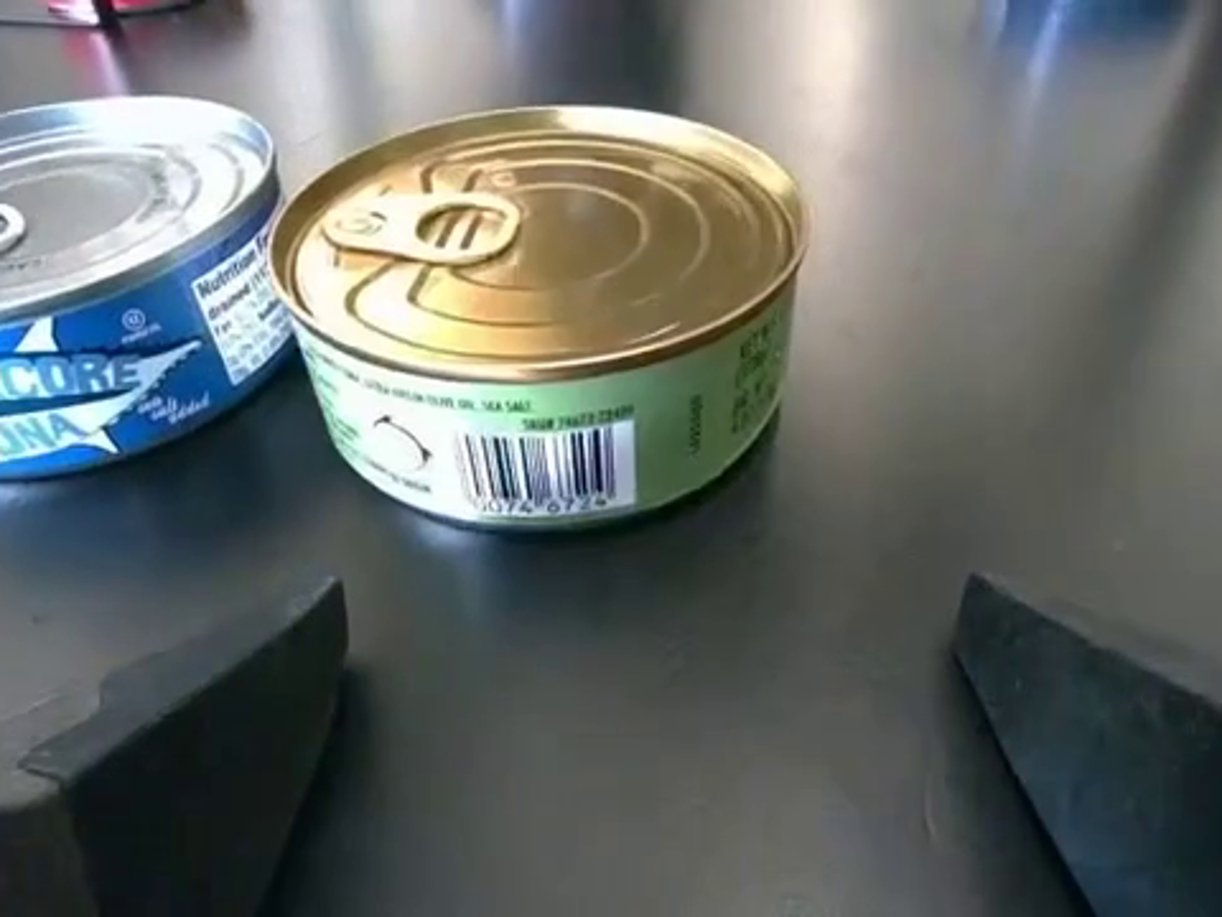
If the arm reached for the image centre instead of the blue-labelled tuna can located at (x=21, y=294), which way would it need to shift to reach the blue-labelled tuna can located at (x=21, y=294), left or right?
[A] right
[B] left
B
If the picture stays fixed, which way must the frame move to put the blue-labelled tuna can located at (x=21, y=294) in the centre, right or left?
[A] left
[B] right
A
